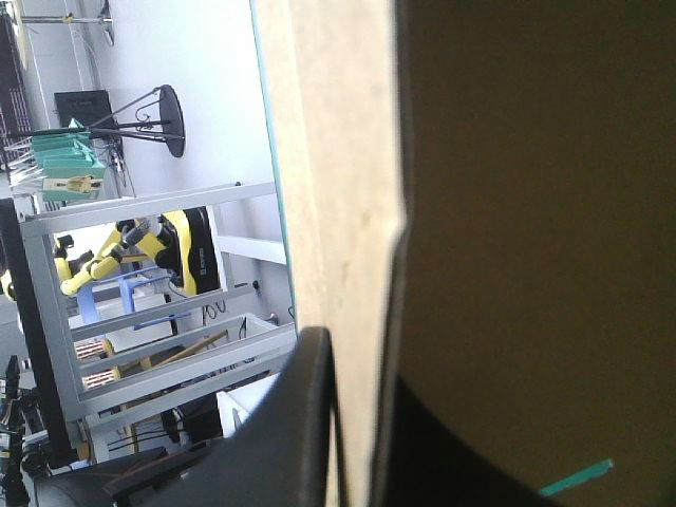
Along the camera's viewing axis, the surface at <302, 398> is 0.08 meters out.
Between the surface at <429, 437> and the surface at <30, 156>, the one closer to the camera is the surface at <429, 437>.
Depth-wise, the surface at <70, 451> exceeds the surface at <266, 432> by 1.39 meters.
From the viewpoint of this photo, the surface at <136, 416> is 1.65 meters away.
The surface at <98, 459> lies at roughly 1.58 meters from the camera.
